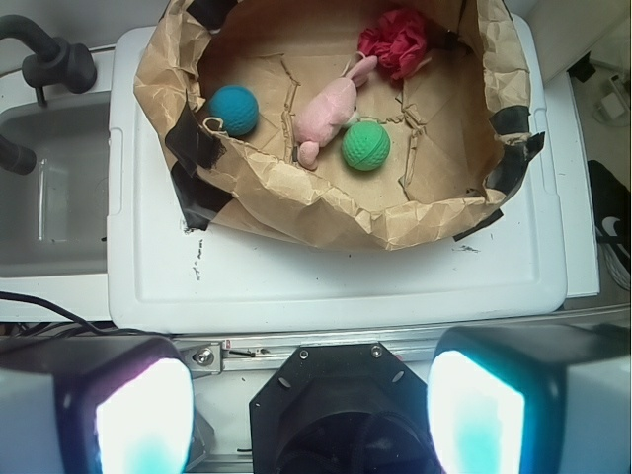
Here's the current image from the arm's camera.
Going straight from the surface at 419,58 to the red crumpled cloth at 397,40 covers 2.6 centimetres.
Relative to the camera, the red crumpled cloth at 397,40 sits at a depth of 28.8 centimetres.
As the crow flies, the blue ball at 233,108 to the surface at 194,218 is 10.7 centimetres.
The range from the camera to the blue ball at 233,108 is 27.9 centimetres.
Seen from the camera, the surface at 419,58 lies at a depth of 29.4 centimetres.
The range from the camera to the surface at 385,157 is 28.8 centimetres.
